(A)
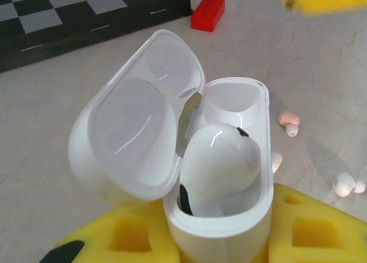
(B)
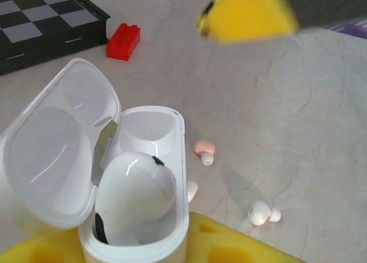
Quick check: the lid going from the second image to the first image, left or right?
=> right
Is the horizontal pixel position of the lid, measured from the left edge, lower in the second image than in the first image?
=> yes
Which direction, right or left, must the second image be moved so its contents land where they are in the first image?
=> right
